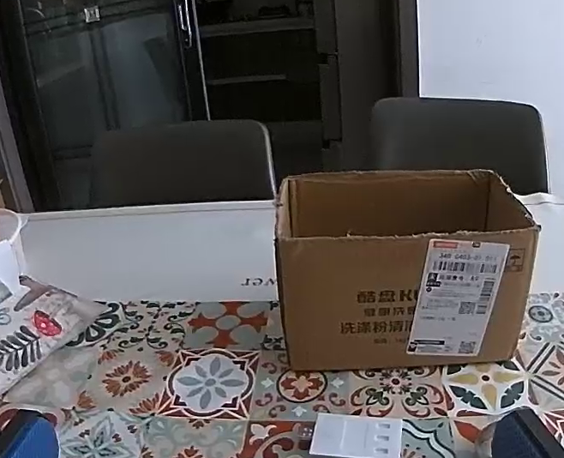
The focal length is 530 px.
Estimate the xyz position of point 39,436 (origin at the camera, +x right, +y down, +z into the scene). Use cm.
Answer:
(-5.3, 4.4, 9.9)

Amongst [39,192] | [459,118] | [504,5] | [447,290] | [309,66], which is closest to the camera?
[447,290]

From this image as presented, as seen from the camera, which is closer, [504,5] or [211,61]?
[504,5]

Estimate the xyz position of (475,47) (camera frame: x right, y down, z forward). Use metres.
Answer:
(0.605, -0.577, 1.515)

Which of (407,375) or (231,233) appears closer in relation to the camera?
(407,375)

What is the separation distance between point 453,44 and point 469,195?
1144 millimetres

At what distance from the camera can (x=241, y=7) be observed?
3.471 metres

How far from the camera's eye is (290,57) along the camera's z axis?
3442mm

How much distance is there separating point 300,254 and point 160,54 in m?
1.496

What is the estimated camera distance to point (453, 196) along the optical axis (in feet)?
1.864

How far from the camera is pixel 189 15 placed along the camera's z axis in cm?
164.5

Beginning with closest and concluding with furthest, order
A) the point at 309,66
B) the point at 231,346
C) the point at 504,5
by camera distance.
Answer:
1. the point at 231,346
2. the point at 504,5
3. the point at 309,66

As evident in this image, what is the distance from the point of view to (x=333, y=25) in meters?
1.763

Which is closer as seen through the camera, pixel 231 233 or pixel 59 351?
pixel 59 351

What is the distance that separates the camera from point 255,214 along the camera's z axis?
85.5cm

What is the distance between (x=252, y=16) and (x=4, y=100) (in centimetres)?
210.1

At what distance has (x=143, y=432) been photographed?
458 millimetres

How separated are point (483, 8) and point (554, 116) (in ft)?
1.452

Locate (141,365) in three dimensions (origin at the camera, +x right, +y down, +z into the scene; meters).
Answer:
(-0.153, 0.147, 0.544)

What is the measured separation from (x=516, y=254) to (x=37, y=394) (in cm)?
50.4

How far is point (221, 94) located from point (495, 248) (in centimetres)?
335.1

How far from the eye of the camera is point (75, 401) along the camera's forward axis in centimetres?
49.7

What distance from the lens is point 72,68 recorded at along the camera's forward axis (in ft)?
5.815
